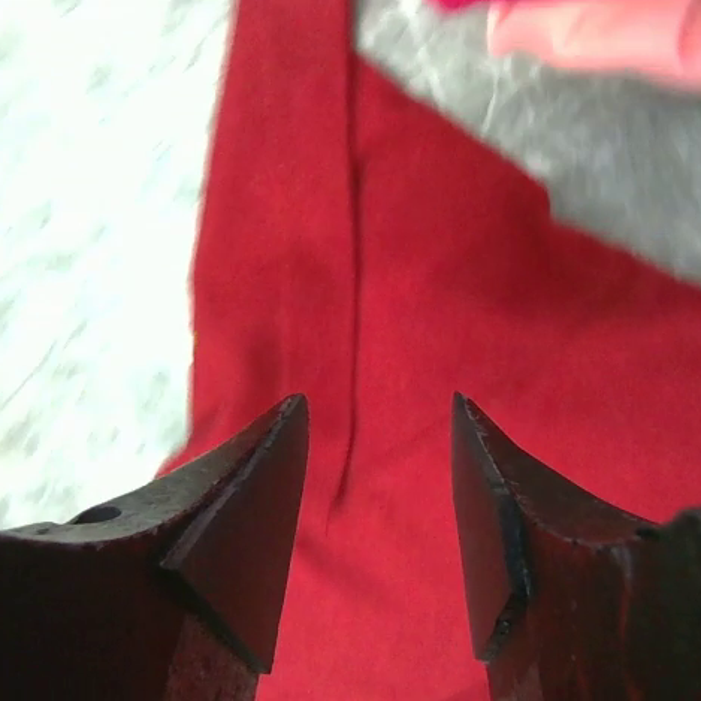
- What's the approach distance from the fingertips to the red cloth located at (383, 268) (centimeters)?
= 5.7
